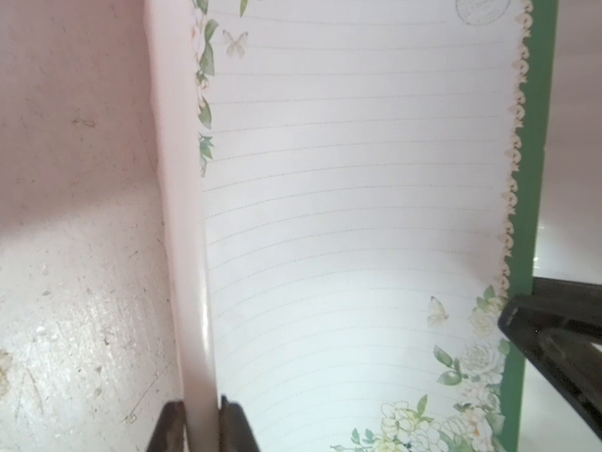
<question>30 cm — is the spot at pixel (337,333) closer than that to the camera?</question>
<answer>yes</answer>
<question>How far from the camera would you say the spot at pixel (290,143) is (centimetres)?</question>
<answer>16.0</answer>
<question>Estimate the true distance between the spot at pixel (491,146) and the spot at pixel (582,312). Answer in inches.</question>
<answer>2.5</answer>
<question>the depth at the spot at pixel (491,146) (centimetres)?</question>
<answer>18.8</answer>
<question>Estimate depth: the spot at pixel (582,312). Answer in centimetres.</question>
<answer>17.7</answer>
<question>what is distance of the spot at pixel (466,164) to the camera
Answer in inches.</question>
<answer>7.4</answer>
